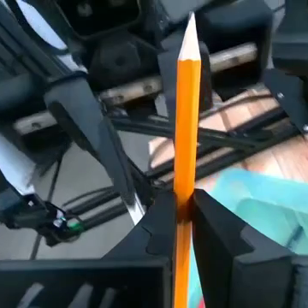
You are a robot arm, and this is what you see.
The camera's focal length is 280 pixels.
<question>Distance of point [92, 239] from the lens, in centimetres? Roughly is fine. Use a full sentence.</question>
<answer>The distance between the lens and point [92, 239] is 194 centimetres.</answer>
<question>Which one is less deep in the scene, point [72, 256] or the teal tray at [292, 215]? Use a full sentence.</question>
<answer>In this photo, of point [72, 256] and the teal tray at [292, 215], the one closer to the camera is the teal tray at [292, 215].</answer>
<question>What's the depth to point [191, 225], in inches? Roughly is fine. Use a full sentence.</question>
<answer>Seen from the camera, point [191, 225] lies at a depth of 4 inches.</answer>
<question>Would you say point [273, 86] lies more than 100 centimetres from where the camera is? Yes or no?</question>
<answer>no</answer>
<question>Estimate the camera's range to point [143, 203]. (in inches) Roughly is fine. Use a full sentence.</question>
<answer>The camera sees point [143, 203] at a depth of 21 inches.</answer>
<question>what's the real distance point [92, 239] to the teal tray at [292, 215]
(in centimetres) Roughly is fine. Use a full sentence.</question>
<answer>Going straight from point [92, 239] to the teal tray at [292, 215] covers 175 centimetres.</answer>
